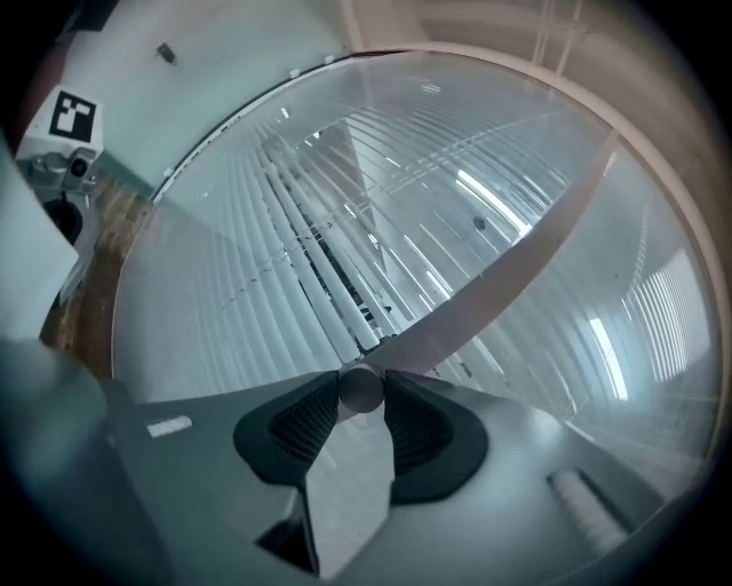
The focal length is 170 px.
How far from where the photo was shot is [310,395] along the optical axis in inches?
2.90

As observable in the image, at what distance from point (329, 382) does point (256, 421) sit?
5.4cm

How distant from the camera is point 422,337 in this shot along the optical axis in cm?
10.2

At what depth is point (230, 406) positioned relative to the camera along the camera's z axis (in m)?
0.049

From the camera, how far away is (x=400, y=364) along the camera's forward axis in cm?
10.1

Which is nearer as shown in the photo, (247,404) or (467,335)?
(247,404)

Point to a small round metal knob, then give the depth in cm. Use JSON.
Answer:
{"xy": [360, 387], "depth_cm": 10.6}

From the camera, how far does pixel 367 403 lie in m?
0.105

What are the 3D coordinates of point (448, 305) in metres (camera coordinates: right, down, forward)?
(0.054, 0.011, 0.104)

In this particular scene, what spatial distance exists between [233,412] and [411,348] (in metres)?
0.095

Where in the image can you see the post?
[503, 270]

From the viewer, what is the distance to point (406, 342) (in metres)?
0.103

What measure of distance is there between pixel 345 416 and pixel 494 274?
146mm

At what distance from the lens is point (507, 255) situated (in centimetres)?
10.5

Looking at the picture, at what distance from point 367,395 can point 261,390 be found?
0.222 feet

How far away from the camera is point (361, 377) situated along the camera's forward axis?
0.347ft

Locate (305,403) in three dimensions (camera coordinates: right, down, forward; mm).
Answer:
(-27, 53, 68)
